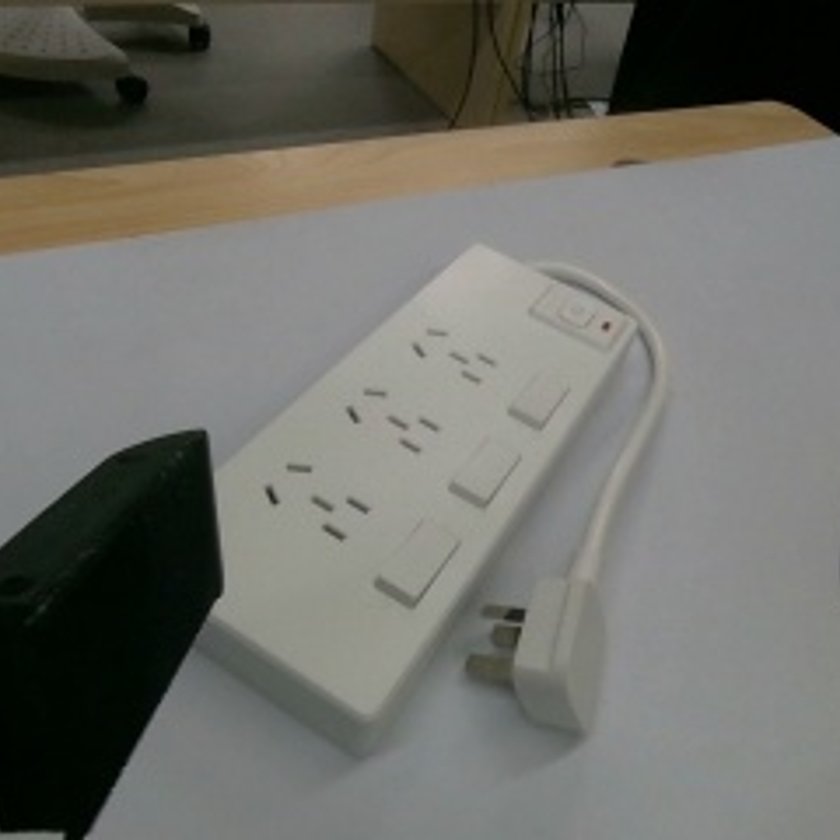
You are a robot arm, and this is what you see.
**Does the plug come before or after the image centre in a right-to-left scan?
a. after b. before**
b

**If a push sent the white power strip sliding toward the plug, which direction would it head from the camera's viewpoint, left or right?
a. left b. right**
b

